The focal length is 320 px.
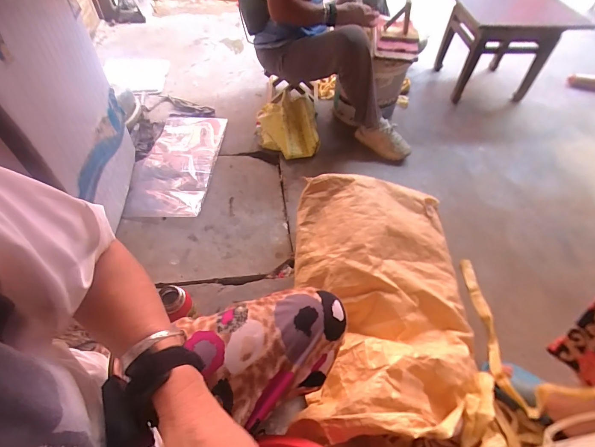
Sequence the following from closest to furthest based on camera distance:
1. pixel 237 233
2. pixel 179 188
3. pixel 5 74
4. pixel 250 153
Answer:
pixel 5 74, pixel 237 233, pixel 179 188, pixel 250 153

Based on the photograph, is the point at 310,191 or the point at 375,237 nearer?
the point at 375,237

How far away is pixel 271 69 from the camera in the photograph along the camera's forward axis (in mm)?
1283

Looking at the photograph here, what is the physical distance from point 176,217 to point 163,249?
13.0 cm

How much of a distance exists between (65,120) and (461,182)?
1184 mm

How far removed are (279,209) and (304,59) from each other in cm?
49.9

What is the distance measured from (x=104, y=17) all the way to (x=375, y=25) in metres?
1.835

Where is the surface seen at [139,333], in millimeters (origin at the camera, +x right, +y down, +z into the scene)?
(-143, 100, 296)

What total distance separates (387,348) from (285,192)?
66.7 centimetres

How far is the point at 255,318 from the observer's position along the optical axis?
0.434 meters

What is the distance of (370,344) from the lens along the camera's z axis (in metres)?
0.683

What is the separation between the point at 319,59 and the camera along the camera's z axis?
102.7 centimetres

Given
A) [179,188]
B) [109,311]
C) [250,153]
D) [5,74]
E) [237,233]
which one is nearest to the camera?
[109,311]

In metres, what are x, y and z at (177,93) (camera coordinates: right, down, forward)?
(-0.613, -0.659, 1.654)

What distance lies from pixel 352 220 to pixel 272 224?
34.7cm

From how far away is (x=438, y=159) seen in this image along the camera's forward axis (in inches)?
47.98

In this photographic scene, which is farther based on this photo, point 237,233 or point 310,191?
point 237,233

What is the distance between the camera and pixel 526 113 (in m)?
1.334

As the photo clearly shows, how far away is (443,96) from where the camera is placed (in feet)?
4.673

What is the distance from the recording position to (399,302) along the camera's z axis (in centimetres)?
76.5

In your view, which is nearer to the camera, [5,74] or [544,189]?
[5,74]

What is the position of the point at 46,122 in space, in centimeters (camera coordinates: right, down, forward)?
(-53.0, -21.4, 68.6)

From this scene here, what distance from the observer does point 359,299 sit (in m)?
0.785
